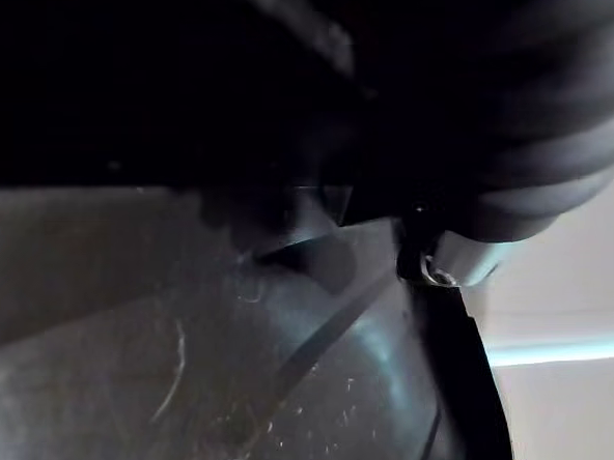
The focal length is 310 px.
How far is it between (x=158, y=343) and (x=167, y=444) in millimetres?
21

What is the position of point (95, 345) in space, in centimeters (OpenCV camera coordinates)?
(-4.1, 2.2, 6.2)

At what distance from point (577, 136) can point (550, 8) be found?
2.7cm

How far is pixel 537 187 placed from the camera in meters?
0.080

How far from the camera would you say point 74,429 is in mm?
56

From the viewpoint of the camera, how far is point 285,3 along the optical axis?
2.13 inches

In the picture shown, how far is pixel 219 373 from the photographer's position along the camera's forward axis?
81mm

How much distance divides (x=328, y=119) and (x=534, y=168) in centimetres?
5.0

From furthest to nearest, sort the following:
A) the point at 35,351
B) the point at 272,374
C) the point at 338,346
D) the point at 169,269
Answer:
the point at 338,346
the point at 272,374
the point at 169,269
the point at 35,351

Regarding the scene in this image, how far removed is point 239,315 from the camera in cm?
9.2

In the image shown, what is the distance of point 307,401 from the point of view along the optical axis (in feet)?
0.348

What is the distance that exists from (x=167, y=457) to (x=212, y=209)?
0.192 ft

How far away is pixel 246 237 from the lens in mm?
97

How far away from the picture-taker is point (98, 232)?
66 millimetres

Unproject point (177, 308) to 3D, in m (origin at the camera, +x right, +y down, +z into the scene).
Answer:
(-0.031, 0.019, 0.076)

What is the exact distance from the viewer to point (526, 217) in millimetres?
92

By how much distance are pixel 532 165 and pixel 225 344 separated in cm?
8.9

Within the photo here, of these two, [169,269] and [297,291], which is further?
[297,291]

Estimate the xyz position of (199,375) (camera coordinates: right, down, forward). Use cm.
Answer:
(-2.6, 3.5, 7.6)

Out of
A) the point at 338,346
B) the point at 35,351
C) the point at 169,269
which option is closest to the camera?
the point at 35,351

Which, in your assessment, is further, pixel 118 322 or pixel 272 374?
pixel 272 374

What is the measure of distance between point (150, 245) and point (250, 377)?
0.046m
